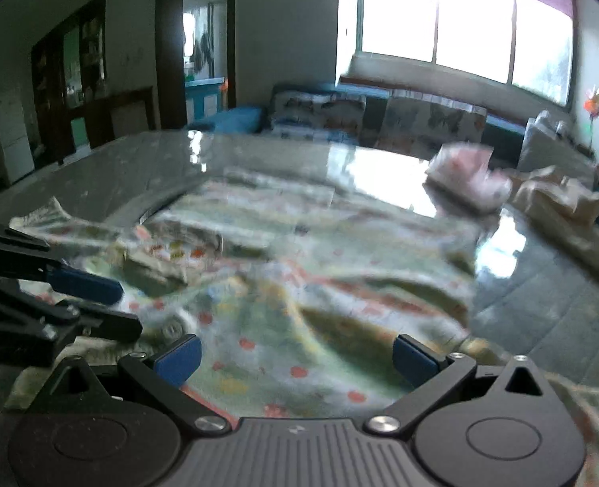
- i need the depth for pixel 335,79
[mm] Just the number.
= 1799
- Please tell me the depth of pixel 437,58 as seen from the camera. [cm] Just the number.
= 201.8
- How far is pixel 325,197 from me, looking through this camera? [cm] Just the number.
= 35.4
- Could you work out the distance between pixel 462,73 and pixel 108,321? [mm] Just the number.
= 2709
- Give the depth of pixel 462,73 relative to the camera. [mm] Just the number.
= 1888
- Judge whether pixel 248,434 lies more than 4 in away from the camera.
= no
